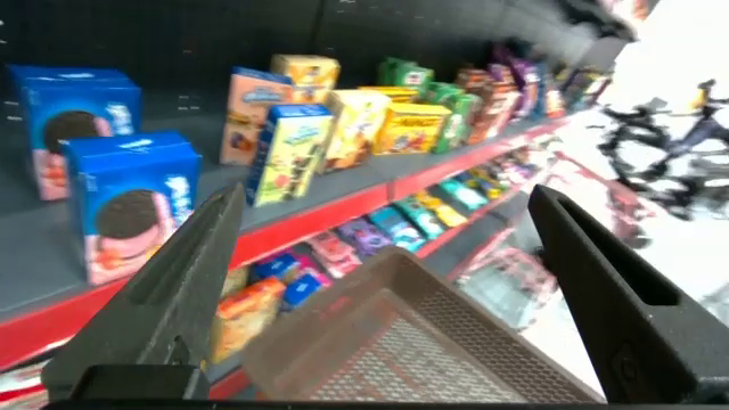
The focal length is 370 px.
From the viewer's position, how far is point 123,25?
533mm

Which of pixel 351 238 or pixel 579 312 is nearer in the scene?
pixel 579 312

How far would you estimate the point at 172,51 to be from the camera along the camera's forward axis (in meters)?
0.601

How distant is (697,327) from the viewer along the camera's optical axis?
7.2cm

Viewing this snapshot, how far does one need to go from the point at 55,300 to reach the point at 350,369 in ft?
1.257

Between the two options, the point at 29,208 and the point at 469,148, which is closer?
the point at 29,208

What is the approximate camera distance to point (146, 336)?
68 millimetres

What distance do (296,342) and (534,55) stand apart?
160.4 cm

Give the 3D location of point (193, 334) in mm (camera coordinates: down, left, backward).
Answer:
(30, 38, -85)

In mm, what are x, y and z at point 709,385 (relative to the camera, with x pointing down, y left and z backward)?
(31, -59, -63)

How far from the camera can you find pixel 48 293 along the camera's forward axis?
0.356 m

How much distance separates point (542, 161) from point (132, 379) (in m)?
2.777

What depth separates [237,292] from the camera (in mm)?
823

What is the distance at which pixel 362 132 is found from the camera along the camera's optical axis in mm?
678

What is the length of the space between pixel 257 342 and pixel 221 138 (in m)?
0.370

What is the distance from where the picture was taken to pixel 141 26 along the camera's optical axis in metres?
0.549

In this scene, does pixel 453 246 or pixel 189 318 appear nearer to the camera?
pixel 189 318
